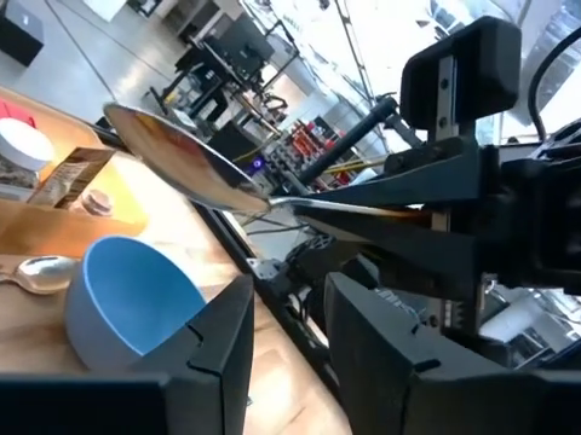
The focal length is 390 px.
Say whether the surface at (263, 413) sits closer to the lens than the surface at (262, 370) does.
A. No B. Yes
B
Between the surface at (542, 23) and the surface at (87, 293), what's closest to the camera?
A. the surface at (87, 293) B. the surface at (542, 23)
A
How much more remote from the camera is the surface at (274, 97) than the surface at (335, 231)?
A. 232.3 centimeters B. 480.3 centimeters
B
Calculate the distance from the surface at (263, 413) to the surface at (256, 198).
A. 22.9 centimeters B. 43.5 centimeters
B
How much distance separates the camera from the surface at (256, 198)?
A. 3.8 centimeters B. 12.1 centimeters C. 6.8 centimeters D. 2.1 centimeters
B
